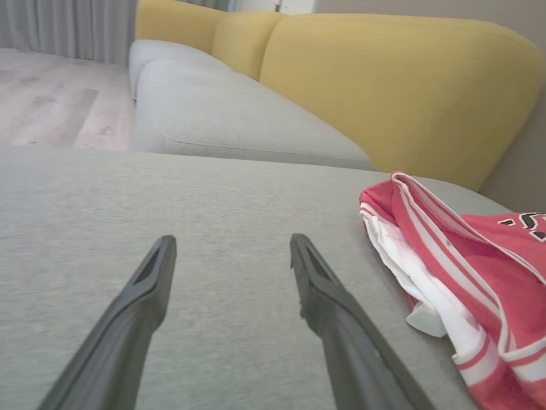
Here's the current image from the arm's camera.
Is the gap between the camera and the garment seen at (491, 278) smaller than 0.1 m? Reply YES or NO.
NO.
Quick one: depth of the spot at pixel (149, 34)?
~2.324 m.
From where the camera is, is the spot at pixel (276, 114) the more distant one compared to the spot at pixel (139, 312)? Reply YES or NO.
YES.
farther from camera: the spot at pixel (181, 35) or the spot at pixel (184, 232)?
The spot at pixel (181, 35).
Give me the range from the camera to the spot at pixel (298, 340).
~0.170 m.
Length of the straight line joining the garment seen at (491, 278) and the spot at pixel (149, 34)?
~2.826 m.
